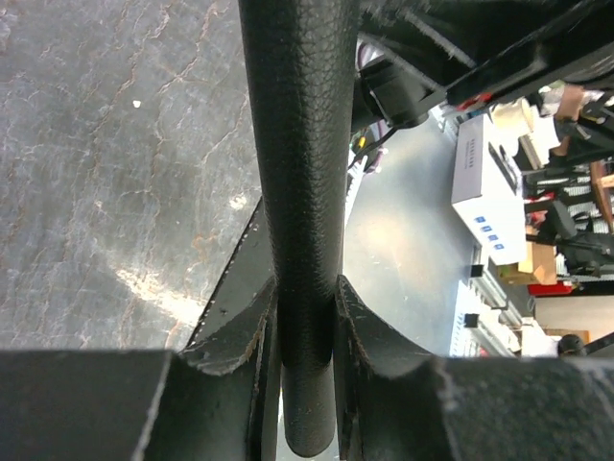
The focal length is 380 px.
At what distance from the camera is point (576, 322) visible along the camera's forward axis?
11.822ft

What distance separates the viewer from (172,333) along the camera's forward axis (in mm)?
322

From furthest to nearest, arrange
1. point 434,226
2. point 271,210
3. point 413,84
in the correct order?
point 434,226 → point 413,84 → point 271,210

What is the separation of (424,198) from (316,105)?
656 millimetres

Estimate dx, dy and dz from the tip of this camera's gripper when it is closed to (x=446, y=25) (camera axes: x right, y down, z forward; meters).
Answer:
(0.063, -0.113, 0.022)

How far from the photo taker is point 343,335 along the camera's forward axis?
0.09m

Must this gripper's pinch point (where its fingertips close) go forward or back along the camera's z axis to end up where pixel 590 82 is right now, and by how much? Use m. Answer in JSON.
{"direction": "forward", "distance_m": 0.045}

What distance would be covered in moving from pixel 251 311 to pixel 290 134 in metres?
0.05

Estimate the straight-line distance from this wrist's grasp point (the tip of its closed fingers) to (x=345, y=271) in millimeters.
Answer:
354

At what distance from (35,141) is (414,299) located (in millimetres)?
534

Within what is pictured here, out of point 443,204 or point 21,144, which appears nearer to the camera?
point 21,144

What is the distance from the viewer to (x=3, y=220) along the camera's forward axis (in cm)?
25.1

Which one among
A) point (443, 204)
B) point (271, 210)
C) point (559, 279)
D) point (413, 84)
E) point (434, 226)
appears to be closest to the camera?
point (271, 210)

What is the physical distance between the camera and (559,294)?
12.559ft

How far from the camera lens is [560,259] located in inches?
140.42

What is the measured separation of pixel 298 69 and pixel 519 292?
4.20 metres

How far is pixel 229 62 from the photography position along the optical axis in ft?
1.36

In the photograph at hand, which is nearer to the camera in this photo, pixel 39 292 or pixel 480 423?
pixel 480 423

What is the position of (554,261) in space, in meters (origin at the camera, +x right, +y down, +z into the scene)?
(2.101, 0.260, 3.240)

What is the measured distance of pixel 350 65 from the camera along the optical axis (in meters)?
0.08

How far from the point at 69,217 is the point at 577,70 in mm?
326

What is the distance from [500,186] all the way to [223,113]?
2.075 ft

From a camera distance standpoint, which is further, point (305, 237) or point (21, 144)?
point (21, 144)

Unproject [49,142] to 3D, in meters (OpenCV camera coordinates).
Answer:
(-0.196, -0.066, 0.277)

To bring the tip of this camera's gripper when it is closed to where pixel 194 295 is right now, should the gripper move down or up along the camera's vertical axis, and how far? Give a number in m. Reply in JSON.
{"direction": "down", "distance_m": 0.039}

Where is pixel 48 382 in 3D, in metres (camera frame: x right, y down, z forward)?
(-0.023, 0.013, 0.032)

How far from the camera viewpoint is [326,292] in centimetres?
11.1
